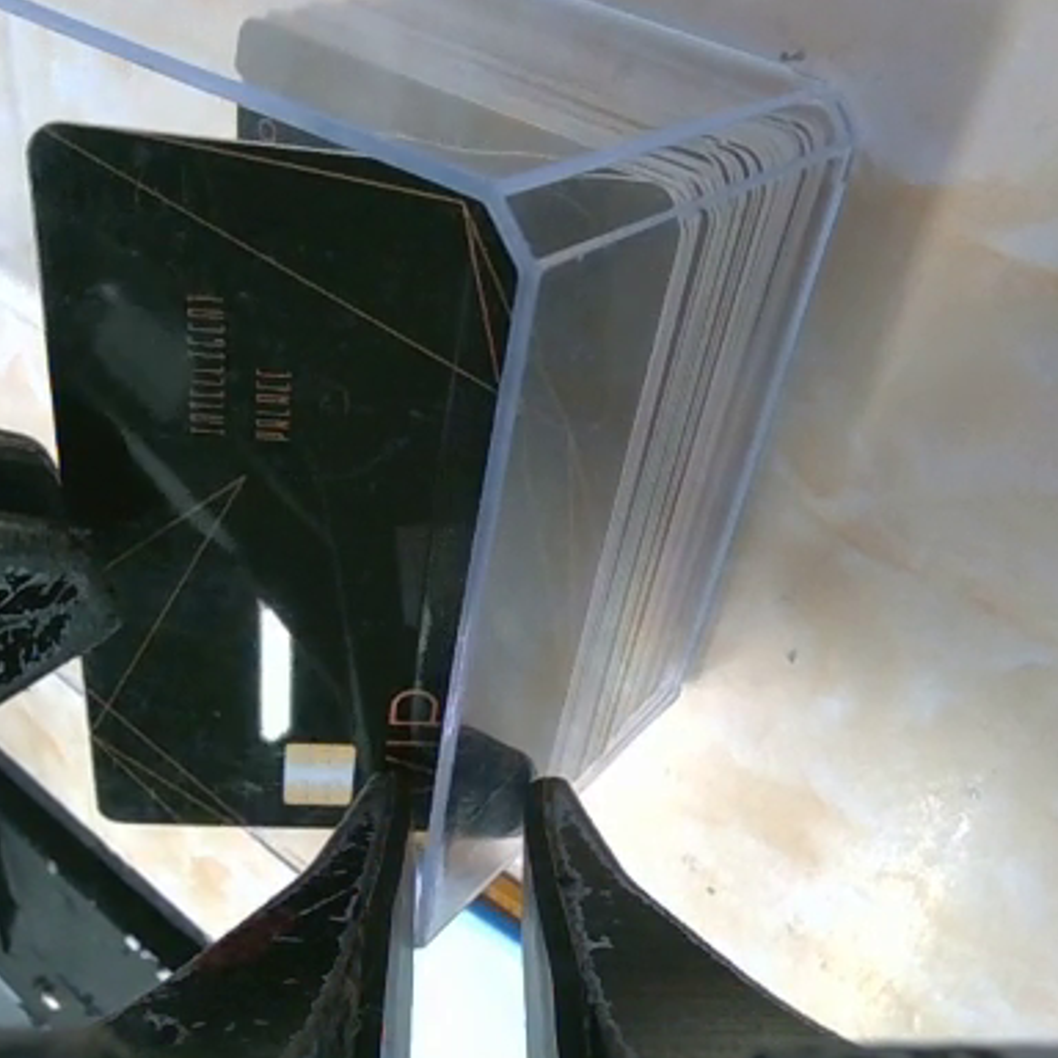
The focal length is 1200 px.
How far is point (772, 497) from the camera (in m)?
0.16
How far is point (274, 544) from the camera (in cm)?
12.1
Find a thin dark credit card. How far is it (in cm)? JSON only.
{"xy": [276, 282], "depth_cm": 10.6}
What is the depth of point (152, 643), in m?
0.13
